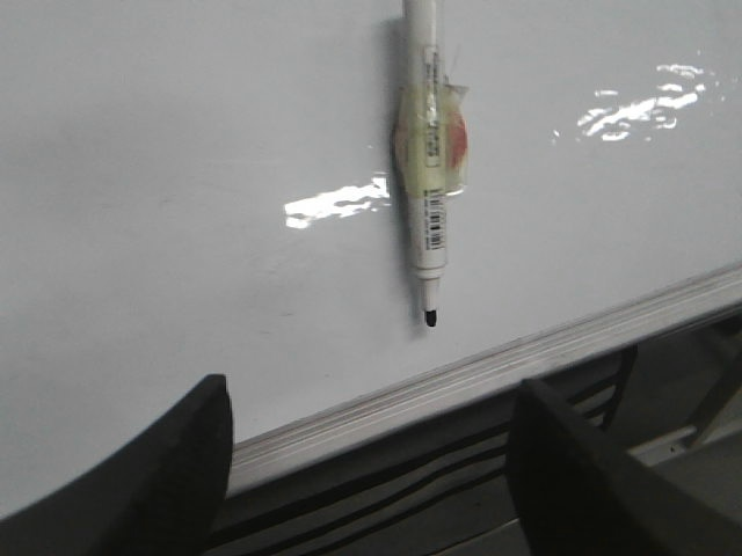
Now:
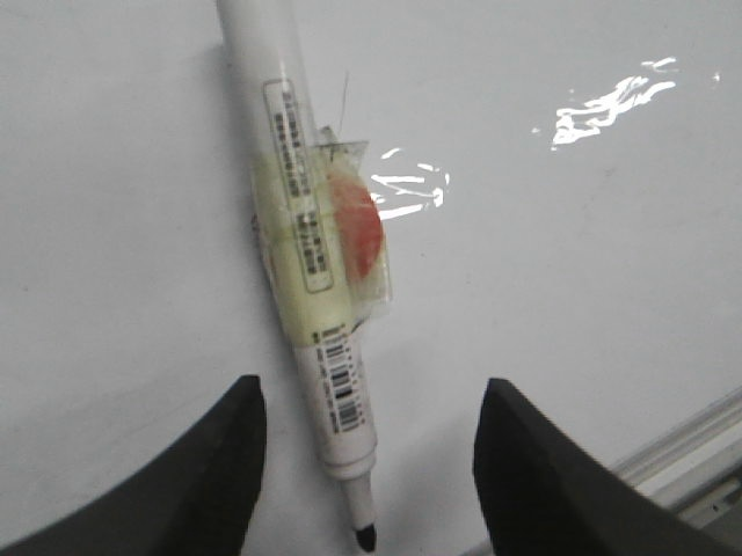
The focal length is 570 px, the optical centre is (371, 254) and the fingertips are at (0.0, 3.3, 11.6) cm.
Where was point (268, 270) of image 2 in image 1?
[400, 156]
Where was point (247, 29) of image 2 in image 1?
[420, 14]
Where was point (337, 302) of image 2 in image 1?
[441, 175]
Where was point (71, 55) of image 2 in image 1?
[303, 14]
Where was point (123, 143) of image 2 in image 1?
[325, 70]
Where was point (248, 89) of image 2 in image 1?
[414, 48]
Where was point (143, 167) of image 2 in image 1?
[333, 86]
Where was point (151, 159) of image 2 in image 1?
[339, 82]
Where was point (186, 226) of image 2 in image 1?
[352, 125]
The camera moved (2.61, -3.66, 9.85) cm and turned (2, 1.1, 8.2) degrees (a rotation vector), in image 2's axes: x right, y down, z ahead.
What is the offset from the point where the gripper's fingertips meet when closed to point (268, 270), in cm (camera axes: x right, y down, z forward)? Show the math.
Same point in image 1: (400, 156)
Lens distortion: small
With the camera's turn undone = (400, 156) rotated by (-2, -1.1, -8.2) degrees = (376, 174)
Disparity in x = 376 - 268 = 108 px
Pixels from centre = 376 - 371 = 5 px
Depth = (focal length · move right - pixels from centre · move ahead) / disparity = (570 · 2.61 - 5 · 9.85) / 108 = (1487.7 - 49.25) / 108 = 1438.45 / 108 = 13.3 cm
Right of the camera = (x - centre x) · depth / focal length = (268 - 371) · 13.3 / 570 = -2.4 cm
Down from the camera = (y - centre y) · depth / focal length = (270 - 254) · 13.3 / 570 = 0.4 cm
From the fingertips = (right, down, depth) - fingertips = (-2.4, 0.4, 13.3) - (0.0, 3.3, 11.6) = (-2.4, -2.9, 1.7) cm
If I closed now, would that point be between the fingertips? no
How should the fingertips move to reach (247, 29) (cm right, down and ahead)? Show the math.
Same point in image 1: (420, 14)
Lens distortion: small
With the camera's turn undone = (420, 14) rotated by (-2, -1.1, -8.2) degrees = (376, 34)
Disparity in x = 376 - 247 = 129 px
Pixels from centre = 376 - 371 = 5 px
Depth = (focal length · move right - pixels from centre · move ahead) / disparity = (570 · 2.61 - 5 · 9.85) / 129 = (1487.7 - 49.25) / 129 = 1438.45 / 129 = 11.2 cm
Right of the camera = (x - centre x) · depth / focal length = (247 - 371) · 11.2 / 570 = -2.4 cm
Down from the camera = (y - centre y) · depth / focal length = (29 - 254) · 11.2 / 570 = -4.4 cm
From the fingertips = (right, down, depth) - fingertips = (-2.4, -4.4, 11.2) - (0.0, 3.3, 11.6) = (-2.4, -7.7, -0.4) cm
If I closed now, would that point be between the fingertips? no
